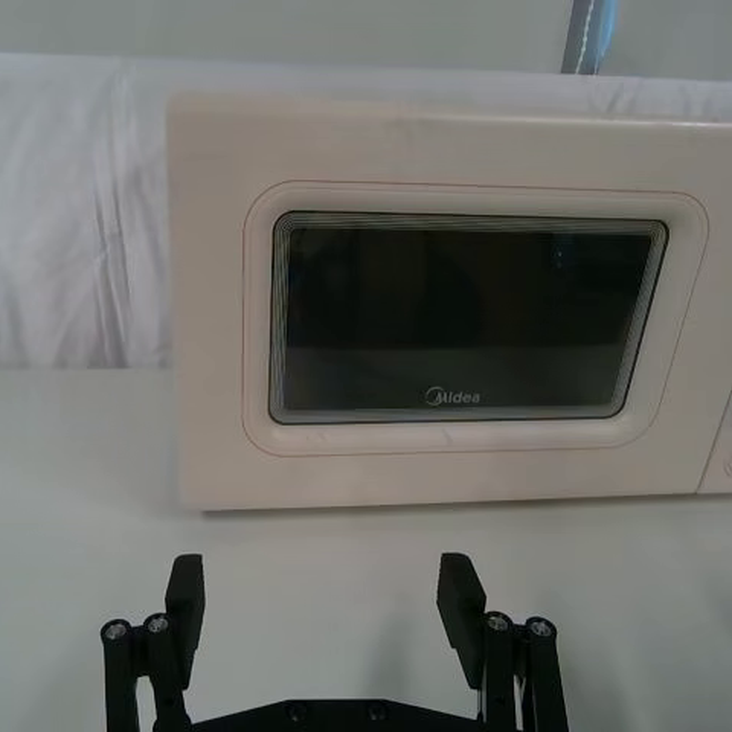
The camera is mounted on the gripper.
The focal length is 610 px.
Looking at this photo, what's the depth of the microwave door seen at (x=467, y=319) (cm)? 35.3
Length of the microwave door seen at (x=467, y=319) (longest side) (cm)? 22.7
